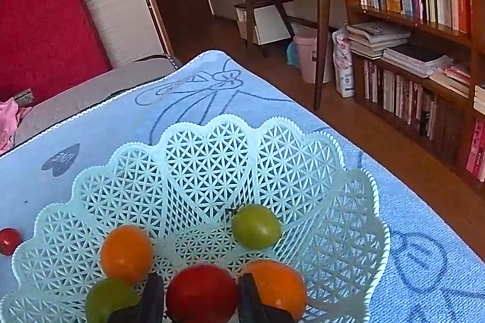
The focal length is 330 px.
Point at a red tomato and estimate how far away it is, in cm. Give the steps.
Pixel: (202, 298)
Opposite edges: (171, 280), (231, 316)
Apparent size = √((231 − 171)² + (316 − 280)²) = 70 px
True size ≈ 2.6 cm
Distance from the camera = focal length × true size / apparent size = 330 × 2.6 / 70 = 12.3 cm
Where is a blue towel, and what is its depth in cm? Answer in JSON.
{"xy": [439, 310], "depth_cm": 13.7}
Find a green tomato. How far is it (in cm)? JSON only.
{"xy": [108, 295], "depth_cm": 17.5}
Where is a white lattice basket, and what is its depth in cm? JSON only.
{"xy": [176, 188], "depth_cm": 24.9}
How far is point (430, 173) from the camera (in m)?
1.116
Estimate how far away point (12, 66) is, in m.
2.483
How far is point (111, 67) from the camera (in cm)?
295.5
